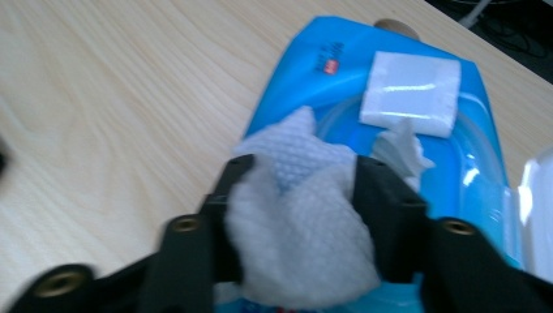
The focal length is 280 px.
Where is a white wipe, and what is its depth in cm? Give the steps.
Position in the image: (414, 82)
Opposite edges: (368, 84), (456, 100)
Size in pixels = √((456 - 368)² + (100 - 84)²) = 89 px
Real size ≈ 4.1 cm
Distance = focal length · real size / size in pixels = 280 · 4.1 / 89 = 12.9 cm
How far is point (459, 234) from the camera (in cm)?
6.3
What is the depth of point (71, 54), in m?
0.196
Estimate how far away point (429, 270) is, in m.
0.062
